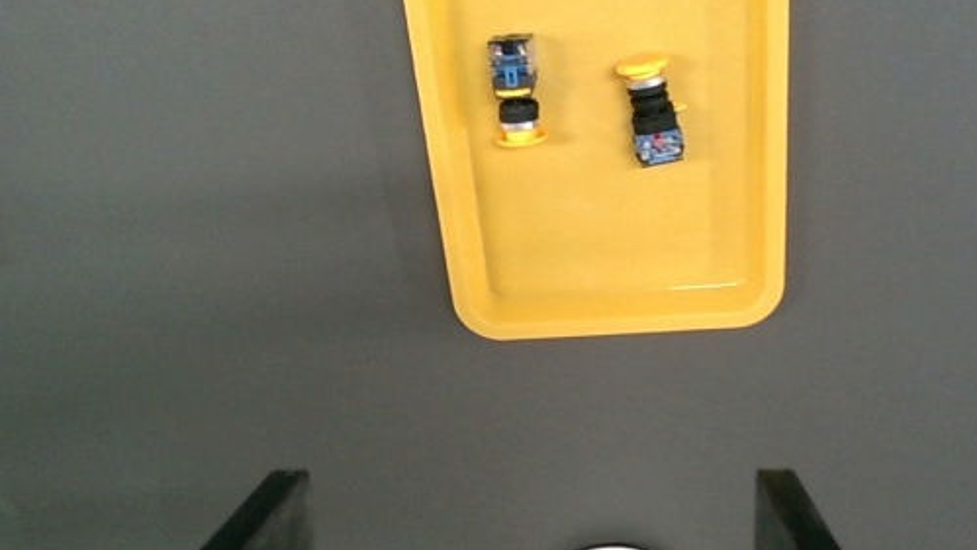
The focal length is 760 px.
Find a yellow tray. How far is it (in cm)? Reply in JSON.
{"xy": [570, 237], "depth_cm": 62.1}
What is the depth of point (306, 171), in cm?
61.3
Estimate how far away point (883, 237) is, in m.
0.61
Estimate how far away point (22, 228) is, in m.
0.64
